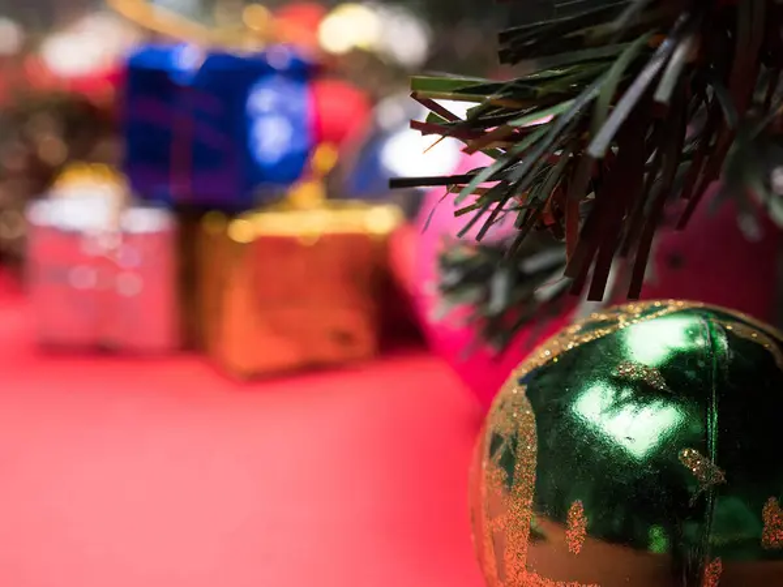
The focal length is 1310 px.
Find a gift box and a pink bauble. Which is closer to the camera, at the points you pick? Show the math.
Gift box: at (292, 285), depth ≈ 27.5 cm
Pink bauble: at (672, 275), depth ≈ 18.8 cm
Depths: 18.8 < 27.5
Answer: pink bauble
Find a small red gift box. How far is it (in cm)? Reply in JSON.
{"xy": [102, 274], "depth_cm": 28.8}
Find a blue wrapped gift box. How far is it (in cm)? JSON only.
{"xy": [215, 124], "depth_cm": 27.8}
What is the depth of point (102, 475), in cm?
21.9
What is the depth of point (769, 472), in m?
0.15
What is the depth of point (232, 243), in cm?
27.0
